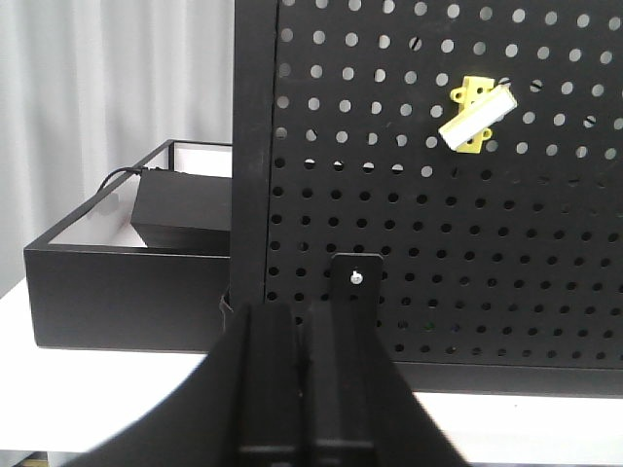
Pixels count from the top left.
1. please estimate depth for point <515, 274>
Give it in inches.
10.9 in
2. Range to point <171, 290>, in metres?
0.307 m
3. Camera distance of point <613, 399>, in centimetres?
30.8 cm
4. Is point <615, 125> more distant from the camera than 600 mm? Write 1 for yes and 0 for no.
0
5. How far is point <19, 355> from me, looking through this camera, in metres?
0.312 m
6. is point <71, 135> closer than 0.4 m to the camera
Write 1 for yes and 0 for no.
0
